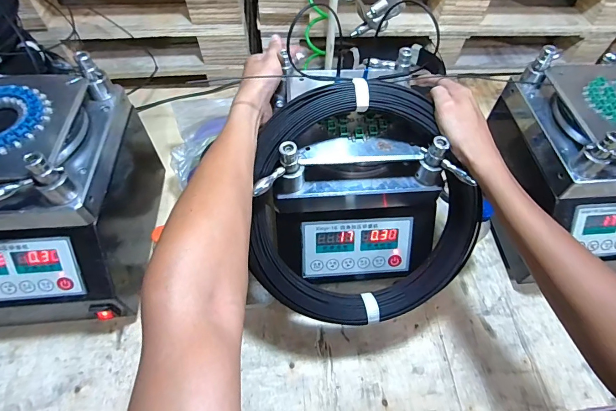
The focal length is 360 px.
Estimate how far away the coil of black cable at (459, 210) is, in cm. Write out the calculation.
Edges: (350, 84), (350, 326)
Real size ≈ 30.0 cm
Size in pixels = 326 - 84 = 242 px
Distance from the camera = focal length · real size / size in pixels = 360 · 30.0 / 242 = 44.6 cm
